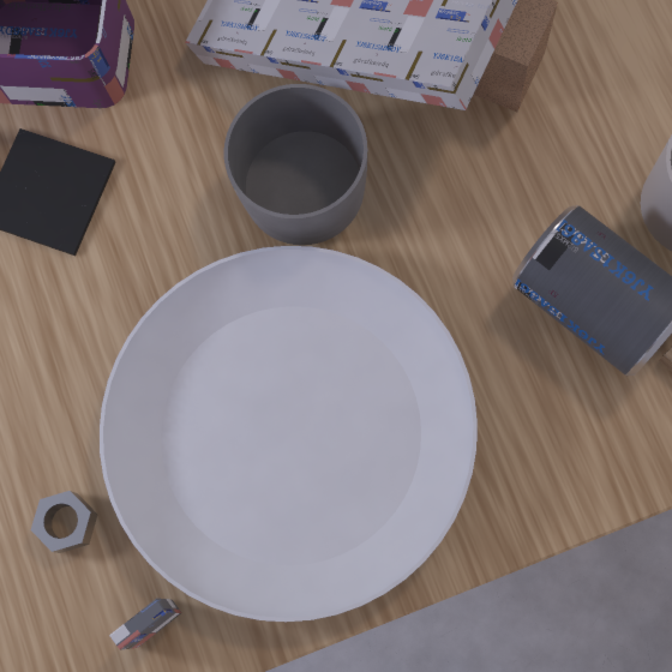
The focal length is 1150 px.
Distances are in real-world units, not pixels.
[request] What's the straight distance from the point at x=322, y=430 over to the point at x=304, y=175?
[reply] approx. 19.8 centimetres
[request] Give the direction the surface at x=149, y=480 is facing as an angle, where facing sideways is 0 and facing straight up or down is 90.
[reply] approx. 60°
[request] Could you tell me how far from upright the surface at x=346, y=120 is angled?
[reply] approx. 3°
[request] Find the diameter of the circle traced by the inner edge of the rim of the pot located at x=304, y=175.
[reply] approx. 9.7 centimetres
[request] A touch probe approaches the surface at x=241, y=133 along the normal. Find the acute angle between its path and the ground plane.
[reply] approx. 3°
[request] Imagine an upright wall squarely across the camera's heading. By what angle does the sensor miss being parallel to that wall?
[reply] approx. 76°
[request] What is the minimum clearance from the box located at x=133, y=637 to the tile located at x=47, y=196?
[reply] approx. 27.1 centimetres
